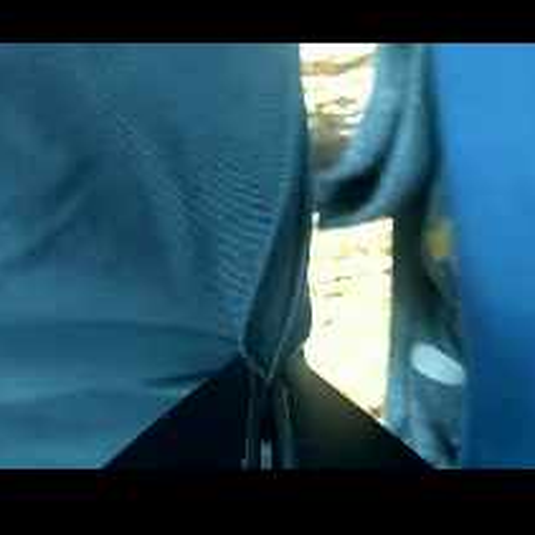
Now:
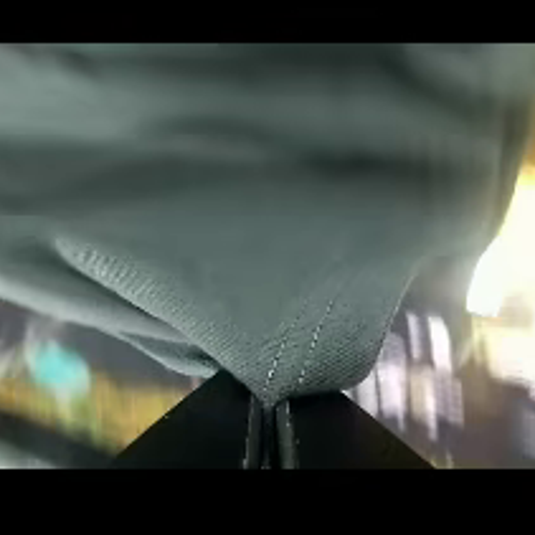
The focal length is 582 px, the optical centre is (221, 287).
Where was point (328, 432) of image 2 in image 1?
on the gripper
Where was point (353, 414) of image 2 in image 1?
on the gripper
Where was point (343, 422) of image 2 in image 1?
on the gripper
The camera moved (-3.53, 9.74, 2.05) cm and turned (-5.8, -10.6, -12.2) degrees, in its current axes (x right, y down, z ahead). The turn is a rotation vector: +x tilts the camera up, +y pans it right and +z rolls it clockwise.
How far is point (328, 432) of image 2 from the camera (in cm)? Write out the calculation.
Match in image 1: it moves with the camera, so can't triangulate
Estimated depth ≈ 11.7 cm
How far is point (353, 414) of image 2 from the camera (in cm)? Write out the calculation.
Match in image 1: it moves with the camera, so can't triangulate
Estimated depth ≈ 12.7 cm
